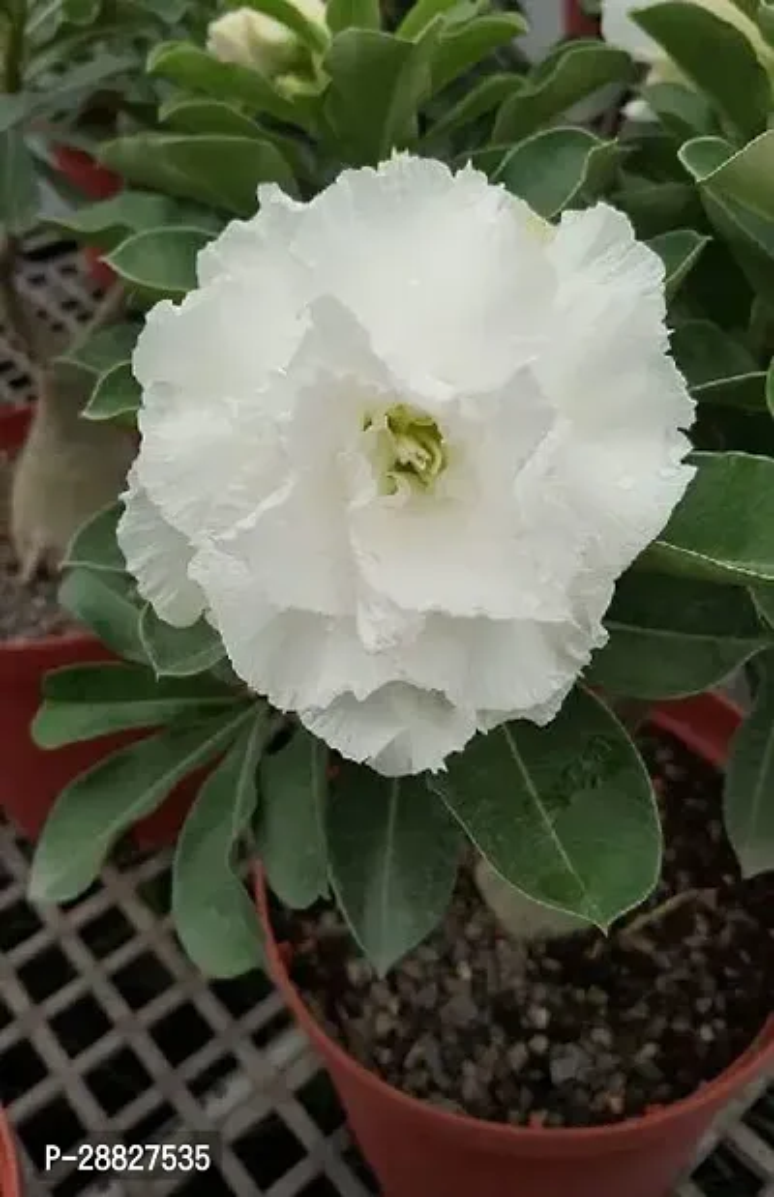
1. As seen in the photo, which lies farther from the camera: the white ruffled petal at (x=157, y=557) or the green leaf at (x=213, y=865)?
The green leaf.
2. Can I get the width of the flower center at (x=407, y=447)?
1.2 cm.
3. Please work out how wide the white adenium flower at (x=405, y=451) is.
7.6 cm.
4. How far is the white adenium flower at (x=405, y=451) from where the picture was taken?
30.3 cm.
